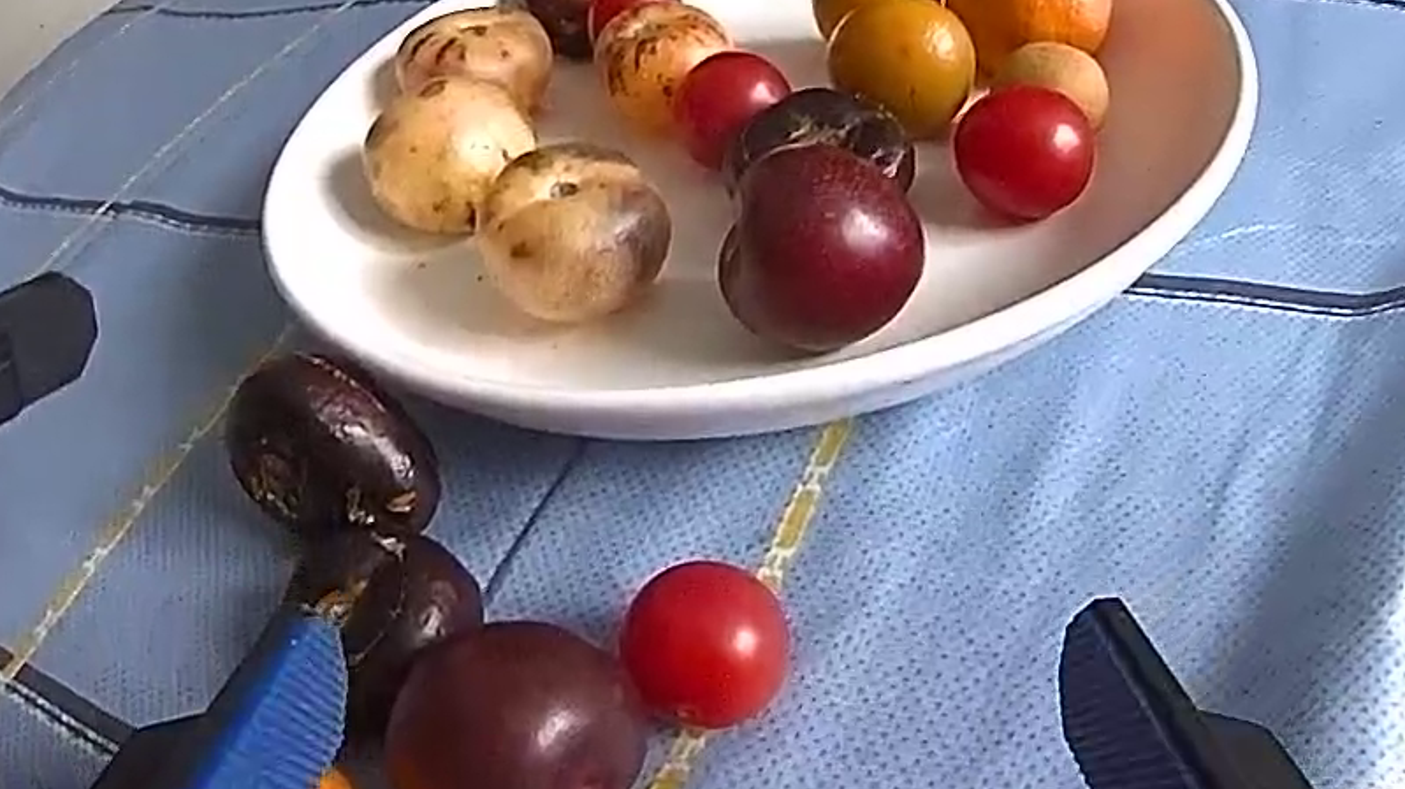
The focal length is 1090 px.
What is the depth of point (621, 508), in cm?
21.2
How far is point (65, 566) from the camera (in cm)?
23.0
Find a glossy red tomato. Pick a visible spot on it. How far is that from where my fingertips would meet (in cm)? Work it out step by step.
Where the fingertips would meet: pixel (715, 629), depth ~ 12.9 cm
Glossy red tomato: pixel (704, 635), depth ~ 16.1 cm
Forward = object depth - fingertip depth = 16.1 - 12.9 = 3.2 cm
Right of the fingertips ~ -0.1 cm
Down from the fingertips ~ 1.0 cm
Distance = sqrt(forward**2 + right**2 + down**2) = sqrt(3.2**2 + (-0.1)**2 + 1.0**2) = 3.4 cm
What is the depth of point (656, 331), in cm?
23.7
